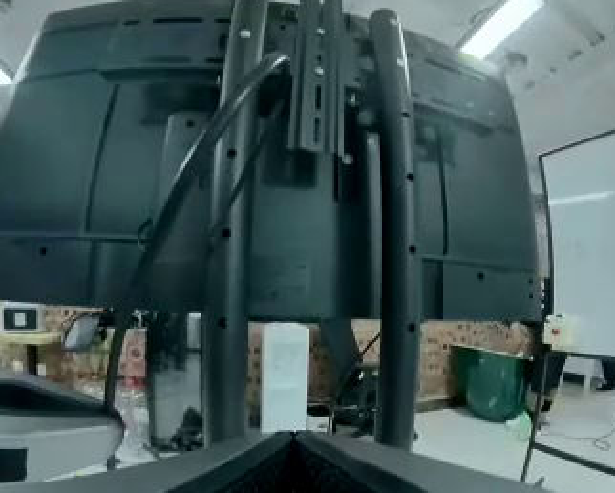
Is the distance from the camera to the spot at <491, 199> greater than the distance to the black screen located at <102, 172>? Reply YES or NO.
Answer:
YES.
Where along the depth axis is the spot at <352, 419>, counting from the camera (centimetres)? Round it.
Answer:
188 cm.
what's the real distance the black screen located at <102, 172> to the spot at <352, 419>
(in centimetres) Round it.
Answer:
214 cm.
